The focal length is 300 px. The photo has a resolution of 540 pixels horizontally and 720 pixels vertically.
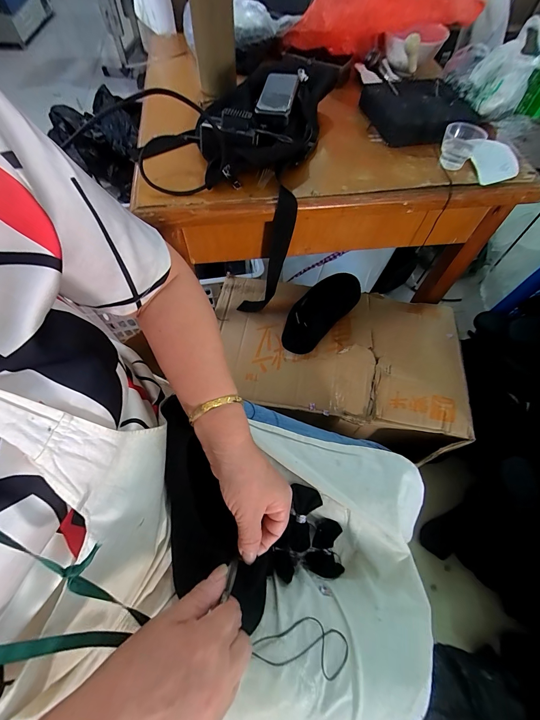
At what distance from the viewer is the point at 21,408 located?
155 millimetres

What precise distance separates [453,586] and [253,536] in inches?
27.52

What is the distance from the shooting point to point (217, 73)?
0.511 meters

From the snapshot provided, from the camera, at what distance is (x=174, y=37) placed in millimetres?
661

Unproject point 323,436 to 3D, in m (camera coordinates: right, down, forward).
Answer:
(0.075, 0.107, 0.417)

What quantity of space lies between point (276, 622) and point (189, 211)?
50.0cm

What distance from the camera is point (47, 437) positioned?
167 millimetres

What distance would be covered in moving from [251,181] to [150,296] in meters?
0.249

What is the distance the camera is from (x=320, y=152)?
0.463 m

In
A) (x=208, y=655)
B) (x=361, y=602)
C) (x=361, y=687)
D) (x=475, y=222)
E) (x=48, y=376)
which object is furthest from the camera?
(x=475, y=222)

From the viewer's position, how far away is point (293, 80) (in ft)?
1.541

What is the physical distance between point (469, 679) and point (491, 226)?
0.686m

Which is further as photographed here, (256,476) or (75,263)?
(256,476)

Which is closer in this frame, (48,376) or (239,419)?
(48,376)

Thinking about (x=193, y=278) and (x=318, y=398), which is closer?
(x=193, y=278)

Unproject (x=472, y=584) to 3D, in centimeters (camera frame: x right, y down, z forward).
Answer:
(46.7, 52.0, 68.9)

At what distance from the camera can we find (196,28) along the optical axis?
0.475 m

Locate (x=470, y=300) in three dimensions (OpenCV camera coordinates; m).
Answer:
(0.705, -0.210, 1.048)

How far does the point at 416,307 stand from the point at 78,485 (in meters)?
0.711

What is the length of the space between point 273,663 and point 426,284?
2.281 ft

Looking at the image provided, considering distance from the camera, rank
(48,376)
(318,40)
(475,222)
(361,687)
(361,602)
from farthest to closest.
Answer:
(318,40) > (475,222) > (361,602) > (361,687) > (48,376)

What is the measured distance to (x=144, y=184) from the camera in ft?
1.352

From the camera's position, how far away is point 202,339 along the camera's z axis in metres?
0.307
